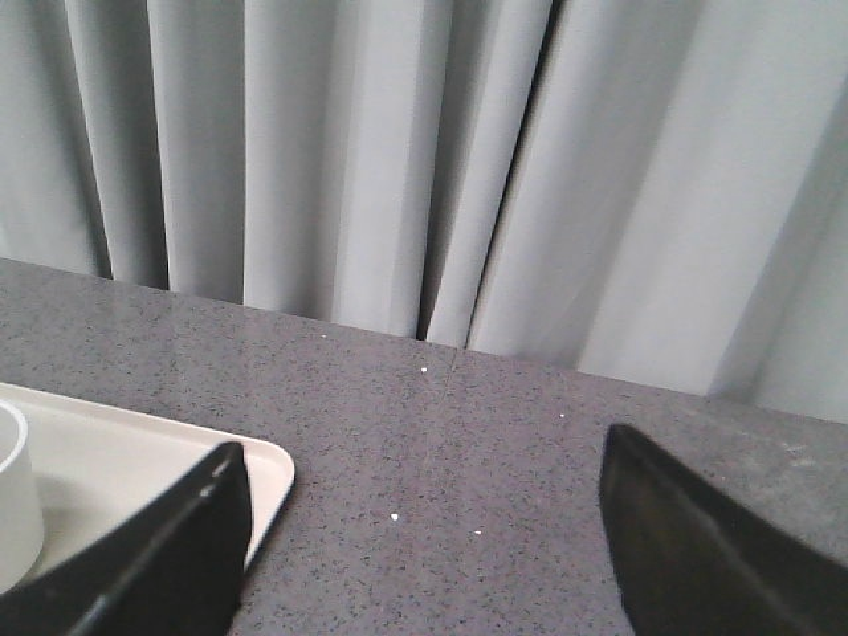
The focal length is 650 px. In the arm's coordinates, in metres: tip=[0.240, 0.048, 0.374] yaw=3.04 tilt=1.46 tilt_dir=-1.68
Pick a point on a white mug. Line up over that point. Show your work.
White mug: pixel (21, 522)
Where the gripper would land: below the image
Offset right in the image ≈ -0.212 m
Offset up in the image ≈ 0.181 m
Image right, in the arm's axes = (cos(yaw), sin(yaw)) = (cos(3.04), sin(3.04)) = (-0.995, 0.101)
Image up, in the arm's axes = (-sin(yaw), cos(yaw)) = (-0.101, -0.995)
Move = offset right * image right + offset up * image up = -0.212 * (-0.995, 0.101) + 0.181 * (-0.101, -0.995) = (0.193, -0.202) m
Target = tip + move = (0.240, 0.048) + (0.193, -0.202) = (0.433, -0.154) m
Distance to move = sqrt(0.193^2 + (-0.202)^2) = 0.279 m
Lined up to begin with (within 0.02 m)? 0.279 >= 0.02, so no
